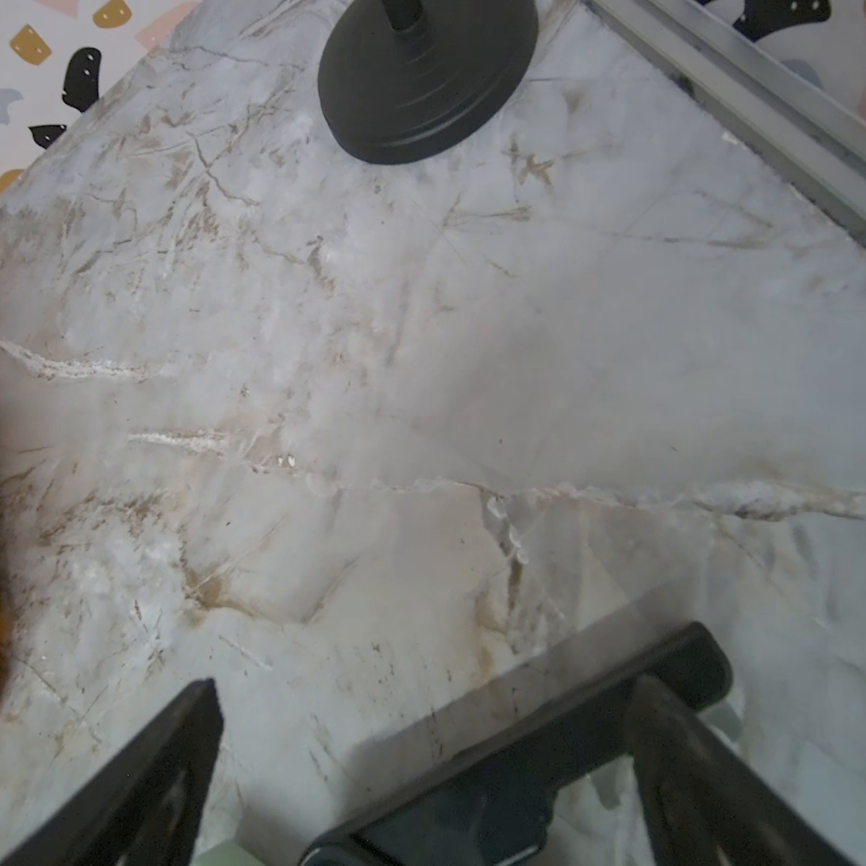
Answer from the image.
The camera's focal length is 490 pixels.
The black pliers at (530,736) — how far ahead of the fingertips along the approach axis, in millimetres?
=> 23 millimetres
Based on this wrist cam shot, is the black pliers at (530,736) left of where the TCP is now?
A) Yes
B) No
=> B
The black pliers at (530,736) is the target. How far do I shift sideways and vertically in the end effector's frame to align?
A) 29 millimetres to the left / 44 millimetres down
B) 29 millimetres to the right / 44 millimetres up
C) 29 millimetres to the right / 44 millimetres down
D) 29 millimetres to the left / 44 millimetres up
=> C
